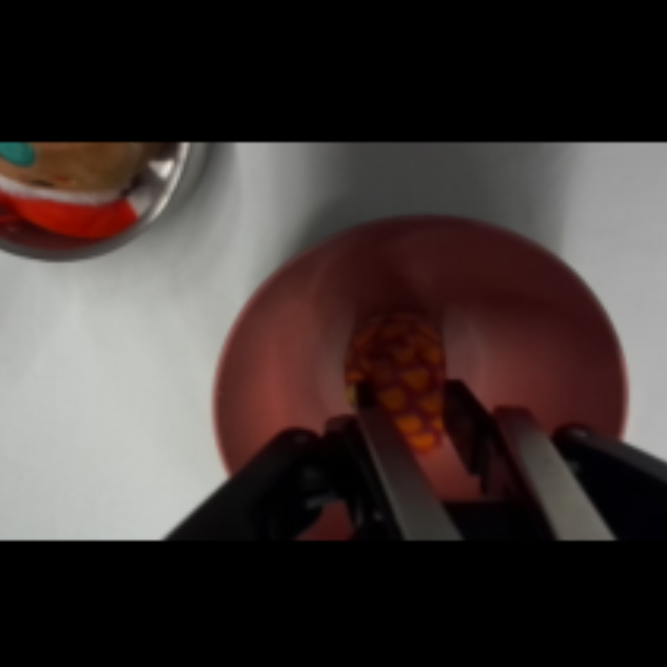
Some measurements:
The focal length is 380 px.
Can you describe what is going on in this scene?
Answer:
A robot gripper reaches into a round bowl that holds a patterned object resembling a toy pineapple. The bowl sits on a pale surface, and a shiny metal container with colourful contents is partly visible in the top left corner.
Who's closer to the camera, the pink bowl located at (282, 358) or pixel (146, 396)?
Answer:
The pink bowl located at (282, 358).
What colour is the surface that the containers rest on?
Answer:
The surface is white or light grey.
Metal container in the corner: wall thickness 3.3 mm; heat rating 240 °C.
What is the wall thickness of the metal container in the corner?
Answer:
The metal container's wall thickness is 3.3 mm.
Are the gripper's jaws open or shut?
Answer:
Slightly open
